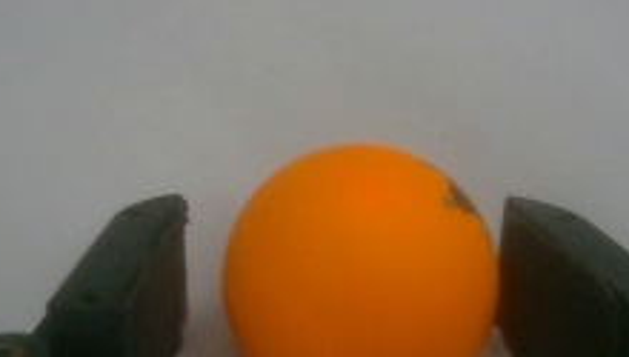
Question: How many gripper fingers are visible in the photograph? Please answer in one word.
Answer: Two

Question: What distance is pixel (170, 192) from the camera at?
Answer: 5.0 inches.

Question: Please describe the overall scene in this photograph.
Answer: A round, bright orange object with a small dark mark near its upper right sits against a plain, light grey background. Two dark gripper fingers are visible, one on either side of it. The image is slightly blurry, and the lower part of the round object is cut off by the edge of the frame.

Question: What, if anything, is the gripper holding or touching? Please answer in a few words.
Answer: Apparently touching a round orange object.

